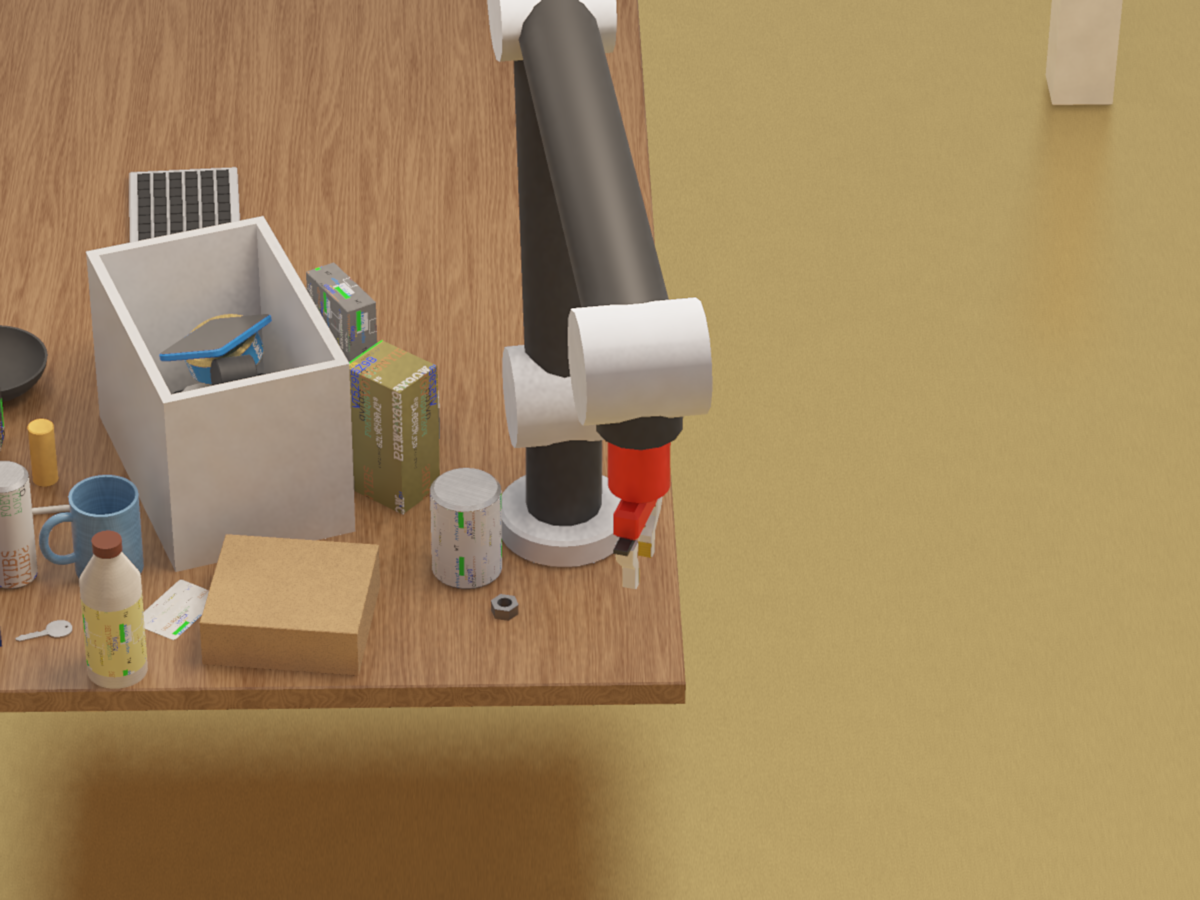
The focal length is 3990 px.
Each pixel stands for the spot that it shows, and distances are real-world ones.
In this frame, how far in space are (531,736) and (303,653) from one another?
0.957 metres

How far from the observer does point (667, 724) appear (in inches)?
197.47

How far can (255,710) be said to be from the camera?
503.2cm

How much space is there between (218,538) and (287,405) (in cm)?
17.3

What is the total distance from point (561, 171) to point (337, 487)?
598 millimetres

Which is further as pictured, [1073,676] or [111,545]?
[1073,676]

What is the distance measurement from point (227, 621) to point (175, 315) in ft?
1.536

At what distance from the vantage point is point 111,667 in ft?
13.289

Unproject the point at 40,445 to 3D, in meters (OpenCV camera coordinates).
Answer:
(-0.604, -0.005, 4.308)

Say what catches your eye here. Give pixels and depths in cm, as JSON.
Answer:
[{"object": "can", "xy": [466, 528], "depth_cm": 415.0}, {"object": "key", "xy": [51, 631], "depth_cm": 413.5}]

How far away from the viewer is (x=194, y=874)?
15.701ft

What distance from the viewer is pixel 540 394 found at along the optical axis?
4124 millimetres

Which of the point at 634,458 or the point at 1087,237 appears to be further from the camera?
the point at 1087,237

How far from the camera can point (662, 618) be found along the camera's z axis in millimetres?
4165

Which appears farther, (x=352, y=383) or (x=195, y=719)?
(x=195, y=719)

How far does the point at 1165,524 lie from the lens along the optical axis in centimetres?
535.7

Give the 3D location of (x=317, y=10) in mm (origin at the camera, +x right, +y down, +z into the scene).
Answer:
(-366, -570, 5175)

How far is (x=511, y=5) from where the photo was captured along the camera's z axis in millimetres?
3942
